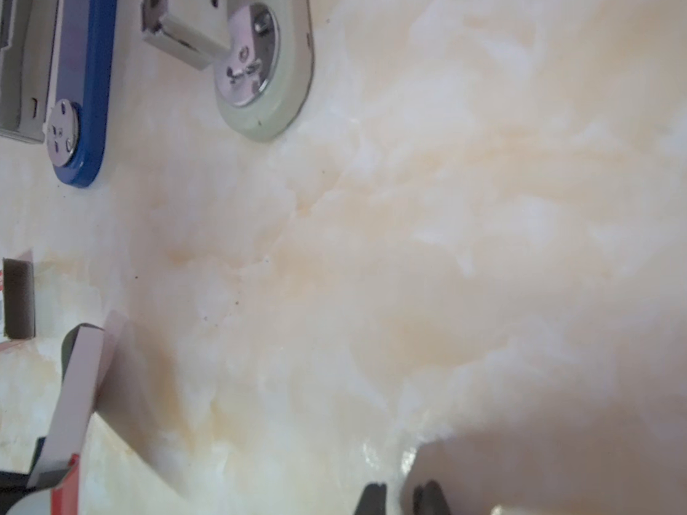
I need to know which is nearer the camera, the stapler at (76, 62) or the tray at (72, 407).
the tray
Let me know the depth of the marbled table at (517, 220).
8.5 centimetres
The spot at pixel (552, 130) or the spot at pixel (191, 142): which one is nearer the camera?
the spot at pixel (552, 130)
